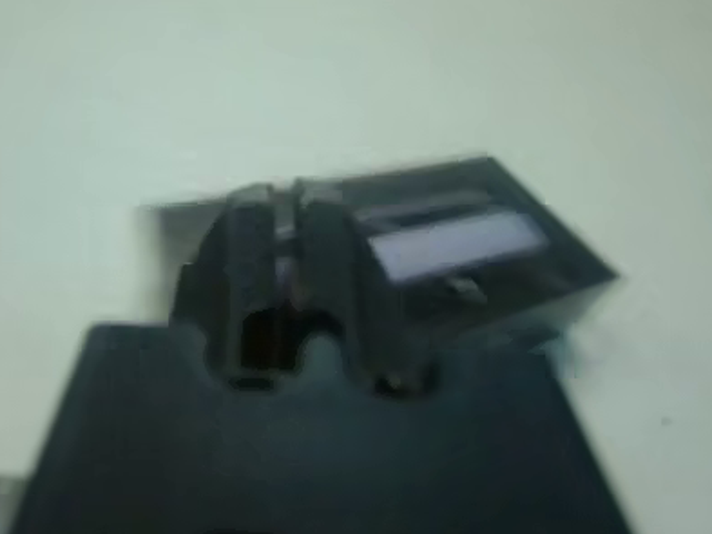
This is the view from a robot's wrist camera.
Depth of pixel column 404, row 105 from the viewer? Measure in inches. Digits only. Answer: 9.3
What's the camera depth reading for pixel column 339, row 82? Measure in inches. Digits only. Answer: 9.2
What's the distance to pixel column 205, row 140 from the camera position? Measure in inches. Digits only. Answer: 7.2
How much distance separates the camera from pixel column 236, row 109? Measure in inches. Digits only. Answer: 7.8
Give an estimate of the distance between pixel column 339, row 82 and pixel column 236, row 109. Measure in inches. Digits only. Answer: 2.2
